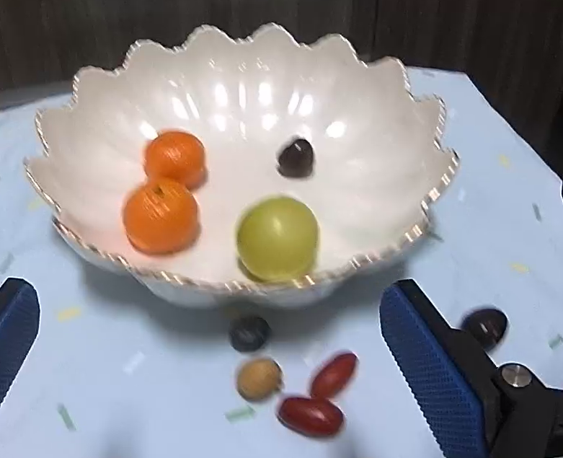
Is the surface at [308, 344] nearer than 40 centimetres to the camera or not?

yes

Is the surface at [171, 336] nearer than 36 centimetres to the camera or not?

yes

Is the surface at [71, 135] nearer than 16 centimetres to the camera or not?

no

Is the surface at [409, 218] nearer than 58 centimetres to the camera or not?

yes

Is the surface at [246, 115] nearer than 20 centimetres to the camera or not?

no

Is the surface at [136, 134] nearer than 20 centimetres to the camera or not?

no

